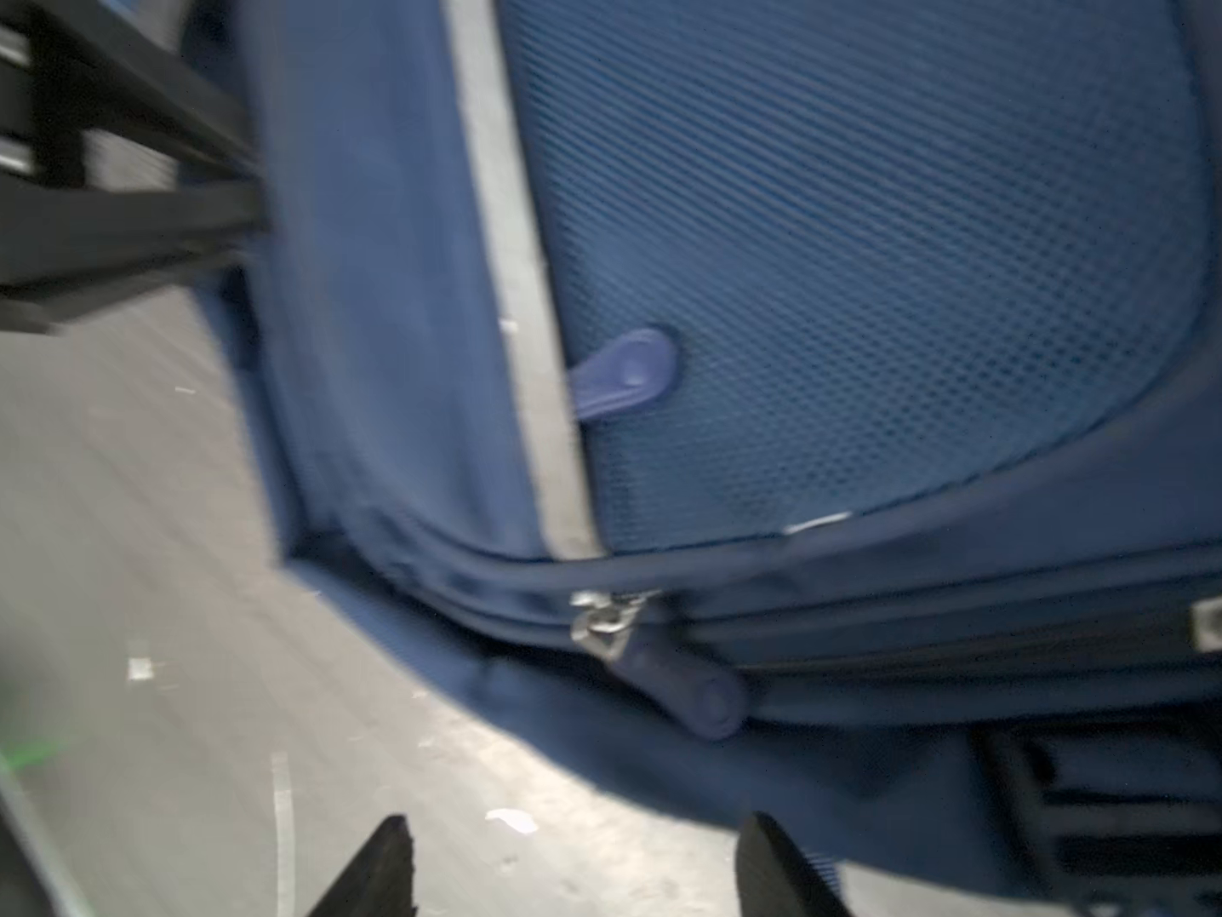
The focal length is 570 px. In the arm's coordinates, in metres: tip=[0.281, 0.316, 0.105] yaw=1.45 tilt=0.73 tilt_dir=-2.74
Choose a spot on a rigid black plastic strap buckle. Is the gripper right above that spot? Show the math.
Rigid black plastic strap buckle: at (1133, 835)
Where the gripper would land: (630, 793)
Error right in the image ≈ 0.087 m
Error up in the image ≈ 0.000 m
Image right, in the arm's axes = (cos(yaw), sin(yaw)) = (cos(1.45), sin(1.45)) = (0.121, 0.993)
Image up, in the arm's axes = (-sin(yaw), cos(yaw)) = (-0.993, 0.121)
Move = error right * image right + error up * image up = 0.087 * (0.121, 0.993) + 0.000 * (-0.993, 0.121) = (0.011, 0.086) m
New position = tip + move = (0.281, 0.316) + (0.011, 0.086) = (0.292, 0.402) m
Length of the move = sqrt(0.011^2 + 0.086^2) = 0.087 m
Lined up (within 0.02 m)? 0.087 >= 0.02, so no
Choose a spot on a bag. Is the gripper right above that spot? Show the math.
Bag: at (787, 434)
Where the gripper would land: (630, 793)
Error right in the image ≈ 0.036 m
Error up in the image ≈ 0.063 m
Image right, in the arm's axes = (cos(yaw), sin(yaw)) = (cos(1.45), sin(1.45)) = (0.121, 0.993)
Image up, in the arm's axes = (-sin(yaw), cos(yaw)) = (-0.993, 0.121)
Move = error right * image right + error up * image up = 0.036 * (0.121, 0.993) + 0.063 * (-0.993, 0.121) = (-0.058, 0.043) m
New position = tip + move = (0.281, 0.316) + (-0.058, 0.043) = (0.223, 0.359) m
Length of the move = sqrt((-0.058)^2 + 0.043^2) = 0.072 m
Lined up (within 0.02 m)? 0.072 >= 0.02, so no
